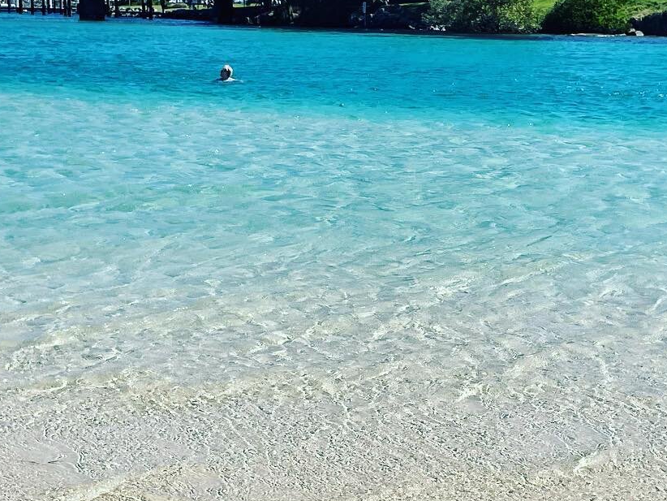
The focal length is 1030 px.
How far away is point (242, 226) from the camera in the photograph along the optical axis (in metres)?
11.5

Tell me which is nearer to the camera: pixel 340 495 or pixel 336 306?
pixel 340 495

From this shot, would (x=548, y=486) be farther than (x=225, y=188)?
No

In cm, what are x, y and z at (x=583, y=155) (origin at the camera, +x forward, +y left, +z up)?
(1767, -434, 165)

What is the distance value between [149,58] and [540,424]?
4386 centimetres

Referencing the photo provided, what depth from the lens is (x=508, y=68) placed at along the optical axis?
43.6 metres

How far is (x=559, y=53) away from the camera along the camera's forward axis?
5629 cm

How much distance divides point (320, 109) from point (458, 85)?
10.0 metres

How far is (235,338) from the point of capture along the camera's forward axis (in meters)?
7.65

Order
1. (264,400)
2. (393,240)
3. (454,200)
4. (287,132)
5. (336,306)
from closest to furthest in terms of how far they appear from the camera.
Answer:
1. (264,400)
2. (336,306)
3. (393,240)
4. (454,200)
5. (287,132)

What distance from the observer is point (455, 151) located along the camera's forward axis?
18.1m

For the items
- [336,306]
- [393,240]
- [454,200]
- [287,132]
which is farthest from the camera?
[287,132]

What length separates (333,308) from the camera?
8.41m

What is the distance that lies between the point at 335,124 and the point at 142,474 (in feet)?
56.3

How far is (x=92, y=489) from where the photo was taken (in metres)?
5.17

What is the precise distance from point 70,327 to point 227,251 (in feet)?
8.78

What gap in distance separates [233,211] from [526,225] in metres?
3.44

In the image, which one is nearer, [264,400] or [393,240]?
[264,400]

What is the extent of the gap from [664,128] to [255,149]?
31.8 feet

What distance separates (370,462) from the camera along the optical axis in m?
5.51

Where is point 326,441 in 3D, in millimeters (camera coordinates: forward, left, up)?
(5808, 35, -1062)

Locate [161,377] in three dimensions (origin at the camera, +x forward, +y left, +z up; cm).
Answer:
(683, 111, -83)

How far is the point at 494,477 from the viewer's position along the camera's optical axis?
530 cm
